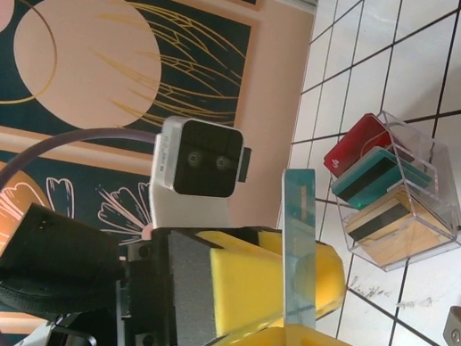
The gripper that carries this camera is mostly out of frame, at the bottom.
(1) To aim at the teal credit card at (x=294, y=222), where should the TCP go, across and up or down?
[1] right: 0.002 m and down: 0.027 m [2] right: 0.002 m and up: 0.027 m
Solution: 2
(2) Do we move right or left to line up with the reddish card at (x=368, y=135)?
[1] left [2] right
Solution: 2
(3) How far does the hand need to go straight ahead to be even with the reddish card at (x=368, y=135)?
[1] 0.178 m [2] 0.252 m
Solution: 2
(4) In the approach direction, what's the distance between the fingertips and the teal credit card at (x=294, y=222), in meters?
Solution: 0.018 m.
